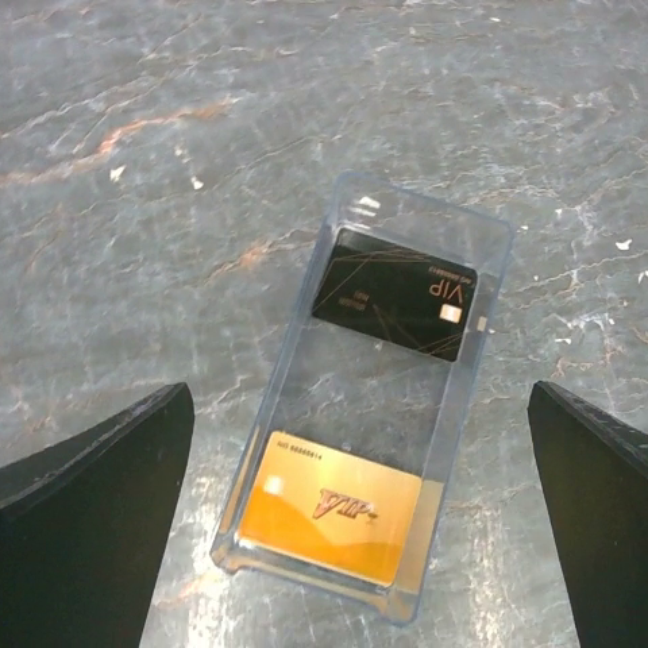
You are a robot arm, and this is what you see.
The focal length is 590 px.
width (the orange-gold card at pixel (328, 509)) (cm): 5.9
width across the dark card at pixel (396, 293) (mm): 56
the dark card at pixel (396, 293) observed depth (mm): 335
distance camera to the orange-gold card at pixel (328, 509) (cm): 30.9
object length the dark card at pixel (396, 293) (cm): 8.4
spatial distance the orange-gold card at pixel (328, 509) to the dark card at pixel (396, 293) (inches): 4.9
